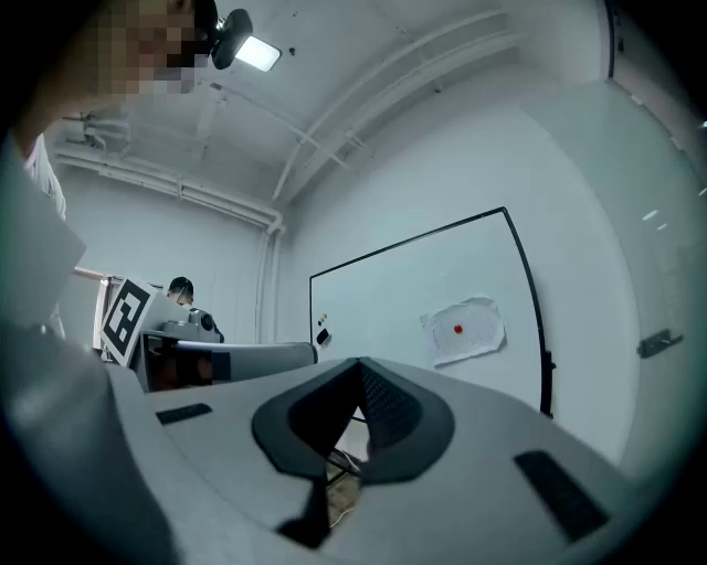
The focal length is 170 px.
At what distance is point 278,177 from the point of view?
7.052ft

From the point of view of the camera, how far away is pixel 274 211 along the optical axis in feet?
6.278

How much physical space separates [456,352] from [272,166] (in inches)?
110.90

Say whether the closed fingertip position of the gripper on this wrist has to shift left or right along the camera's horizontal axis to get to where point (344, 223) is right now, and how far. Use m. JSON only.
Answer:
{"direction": "left", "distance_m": 0.111}

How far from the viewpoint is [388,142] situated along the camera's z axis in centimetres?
139.6

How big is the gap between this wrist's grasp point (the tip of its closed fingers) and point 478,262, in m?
0.651

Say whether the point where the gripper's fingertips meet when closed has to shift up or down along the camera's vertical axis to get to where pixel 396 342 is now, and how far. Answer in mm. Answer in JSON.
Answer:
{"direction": "down", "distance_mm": 225}

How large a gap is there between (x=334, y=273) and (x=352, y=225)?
2.352 ft

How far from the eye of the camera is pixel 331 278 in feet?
3.303

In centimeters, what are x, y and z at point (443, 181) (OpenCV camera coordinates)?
(60.5, -67.7, 97.9)

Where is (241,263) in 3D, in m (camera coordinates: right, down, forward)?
(-1.420, -0.200, 1.831)

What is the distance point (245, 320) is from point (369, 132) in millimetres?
2675

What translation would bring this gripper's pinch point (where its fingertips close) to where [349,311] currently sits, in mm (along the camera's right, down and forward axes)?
(-26, 121, 776)

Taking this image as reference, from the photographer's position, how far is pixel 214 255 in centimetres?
163.1

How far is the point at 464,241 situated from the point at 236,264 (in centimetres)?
224.1

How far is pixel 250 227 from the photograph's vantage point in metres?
1.991

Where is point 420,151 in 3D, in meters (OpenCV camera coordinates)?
(0.533, -1.058, 1.132)

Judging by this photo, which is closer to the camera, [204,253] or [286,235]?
[204,253]

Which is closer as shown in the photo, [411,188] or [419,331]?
[419,331]

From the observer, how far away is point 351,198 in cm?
161.3

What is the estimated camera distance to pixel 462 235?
0.592 m

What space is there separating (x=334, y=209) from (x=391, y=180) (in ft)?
2.458

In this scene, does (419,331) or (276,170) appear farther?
(276,170)

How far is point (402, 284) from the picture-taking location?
2.376ft

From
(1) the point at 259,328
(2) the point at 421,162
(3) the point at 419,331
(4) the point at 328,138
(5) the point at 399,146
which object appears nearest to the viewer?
(3) the point at 419,331

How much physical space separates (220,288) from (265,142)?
6.184ft

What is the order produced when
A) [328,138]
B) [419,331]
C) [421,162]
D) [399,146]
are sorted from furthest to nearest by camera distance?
1. [328,138]
2. [399,146]
3. [421,162]
4. [419,331]
